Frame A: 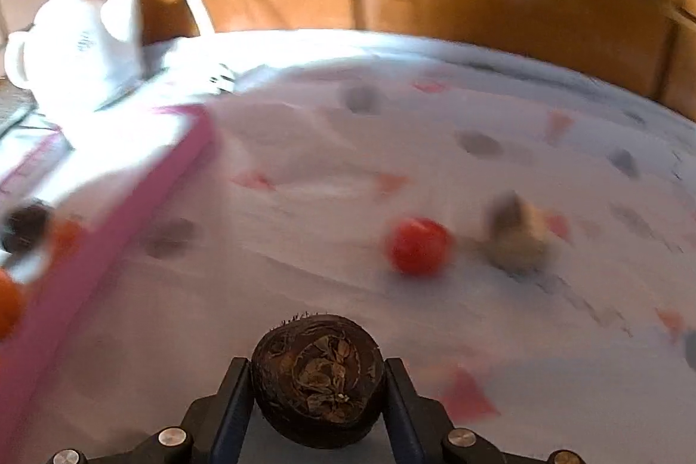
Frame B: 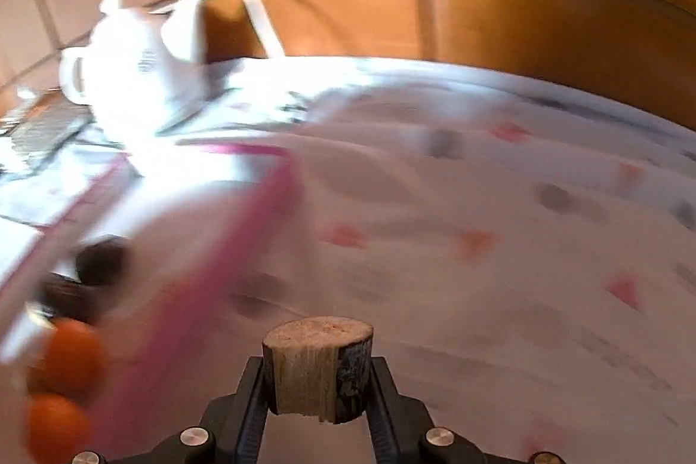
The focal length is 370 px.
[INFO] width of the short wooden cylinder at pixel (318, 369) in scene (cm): 3.1
